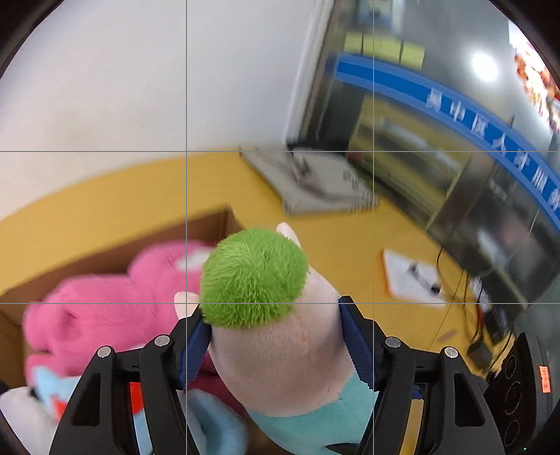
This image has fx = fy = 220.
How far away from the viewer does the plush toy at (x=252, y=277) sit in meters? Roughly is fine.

0.09m

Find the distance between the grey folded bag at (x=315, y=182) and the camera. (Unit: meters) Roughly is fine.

0.49m

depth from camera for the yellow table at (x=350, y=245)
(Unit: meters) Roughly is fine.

0.42m

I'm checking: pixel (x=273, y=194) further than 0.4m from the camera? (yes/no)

Yes

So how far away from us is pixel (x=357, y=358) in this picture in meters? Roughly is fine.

0.08m

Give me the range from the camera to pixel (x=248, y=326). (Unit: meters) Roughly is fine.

0.09m

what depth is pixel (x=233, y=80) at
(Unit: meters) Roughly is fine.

0.53m

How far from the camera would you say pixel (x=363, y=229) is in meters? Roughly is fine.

0.48m

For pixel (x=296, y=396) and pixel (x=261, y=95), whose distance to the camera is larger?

Pixel (x=261, y=95)

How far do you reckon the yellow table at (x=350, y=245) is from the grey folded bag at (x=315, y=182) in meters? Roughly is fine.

0.17m

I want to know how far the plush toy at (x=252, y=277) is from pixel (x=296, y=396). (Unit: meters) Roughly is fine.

0.07m

